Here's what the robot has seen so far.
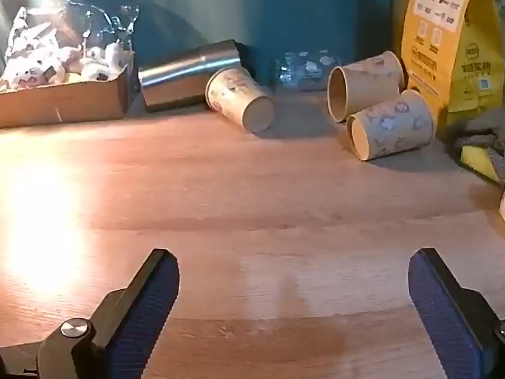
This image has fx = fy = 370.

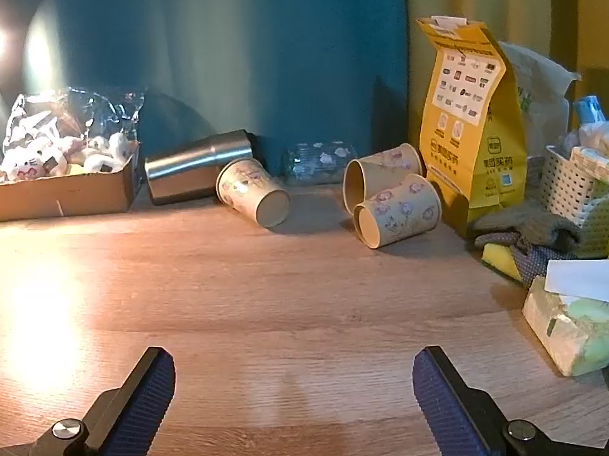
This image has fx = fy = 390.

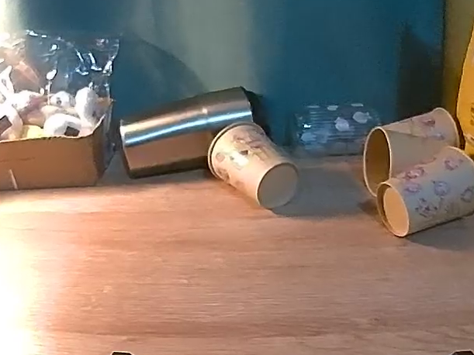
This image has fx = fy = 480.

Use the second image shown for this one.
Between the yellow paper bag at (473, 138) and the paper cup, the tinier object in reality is the paper cup.
